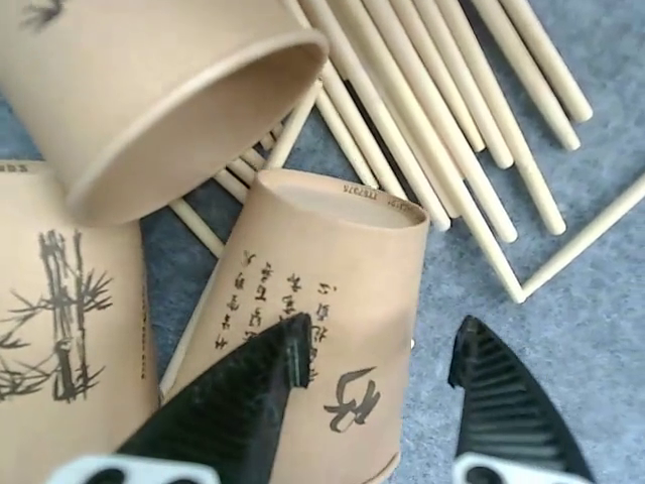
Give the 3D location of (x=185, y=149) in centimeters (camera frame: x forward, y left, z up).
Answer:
(14.2, 4.6, 2.9)

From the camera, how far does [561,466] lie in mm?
76

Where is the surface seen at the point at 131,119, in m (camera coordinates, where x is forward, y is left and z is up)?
(0.077, 0.034, 0.021)

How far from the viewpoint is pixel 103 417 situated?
13.1 centimetres

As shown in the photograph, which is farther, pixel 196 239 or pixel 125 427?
pixel 196 239

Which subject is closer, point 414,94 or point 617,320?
point 414,94

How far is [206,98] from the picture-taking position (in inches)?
5.57

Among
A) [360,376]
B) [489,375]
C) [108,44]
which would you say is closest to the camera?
[108,44]

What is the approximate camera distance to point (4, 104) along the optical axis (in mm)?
152

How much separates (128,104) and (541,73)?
0.397 ft

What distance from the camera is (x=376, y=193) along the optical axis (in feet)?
0.47

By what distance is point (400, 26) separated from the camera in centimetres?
13.2

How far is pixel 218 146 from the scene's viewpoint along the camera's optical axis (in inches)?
5.69

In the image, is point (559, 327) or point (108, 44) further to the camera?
point (559, 327)

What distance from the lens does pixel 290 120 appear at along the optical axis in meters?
0.14

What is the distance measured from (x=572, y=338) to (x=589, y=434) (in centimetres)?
5.2

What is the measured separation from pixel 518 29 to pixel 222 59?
9.7cm

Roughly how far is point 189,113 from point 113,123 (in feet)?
0.22

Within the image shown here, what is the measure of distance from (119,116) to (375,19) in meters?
0.08

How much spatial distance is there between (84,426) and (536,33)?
0.17 m

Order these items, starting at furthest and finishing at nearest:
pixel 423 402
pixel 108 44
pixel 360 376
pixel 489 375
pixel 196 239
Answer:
pixel 423 402, pixel 196 239, pixel 360 376, pixel 489 375, pixel 108 44

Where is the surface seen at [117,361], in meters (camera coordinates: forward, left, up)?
(0.135, 0.064, -0.035)

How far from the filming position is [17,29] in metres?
0.08
